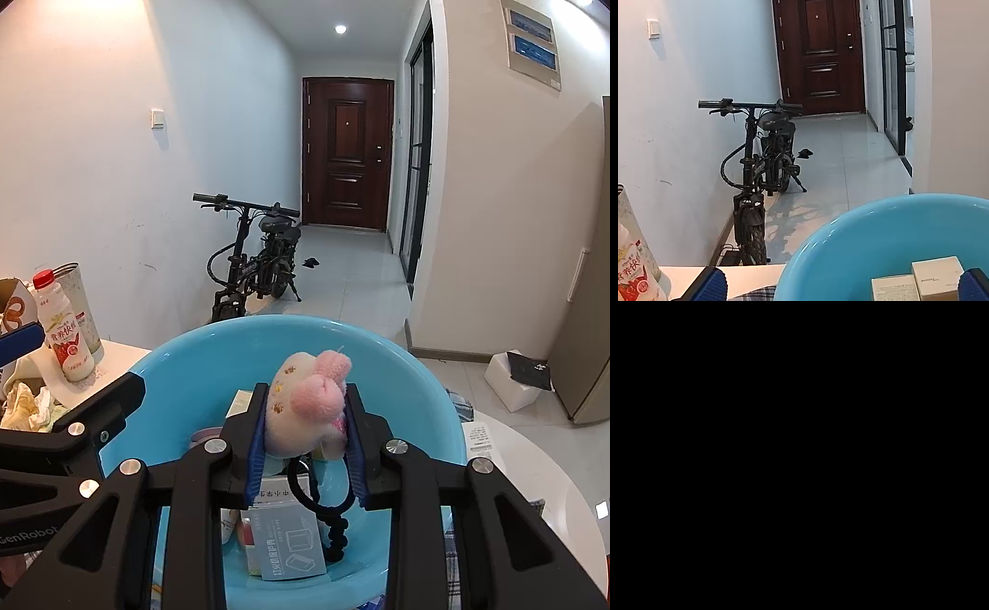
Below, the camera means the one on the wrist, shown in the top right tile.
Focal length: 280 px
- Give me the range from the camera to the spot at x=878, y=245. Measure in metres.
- about 0.30 m
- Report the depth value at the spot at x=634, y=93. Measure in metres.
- about 0.92 m
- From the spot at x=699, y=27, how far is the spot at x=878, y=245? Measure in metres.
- about 1.63 m
